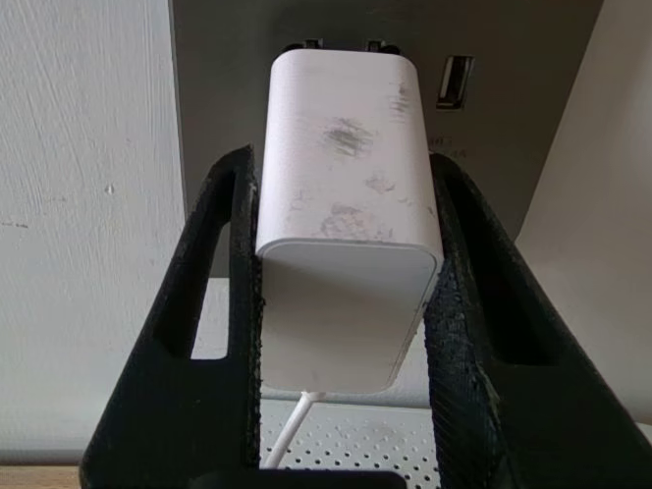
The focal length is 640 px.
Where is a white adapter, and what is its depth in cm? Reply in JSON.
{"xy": [351, 252], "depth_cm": 9.5}
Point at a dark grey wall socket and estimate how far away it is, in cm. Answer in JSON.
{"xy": [481, 9], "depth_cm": 12.4}
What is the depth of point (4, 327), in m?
0.191
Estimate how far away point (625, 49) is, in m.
0.139
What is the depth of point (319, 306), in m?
0.105
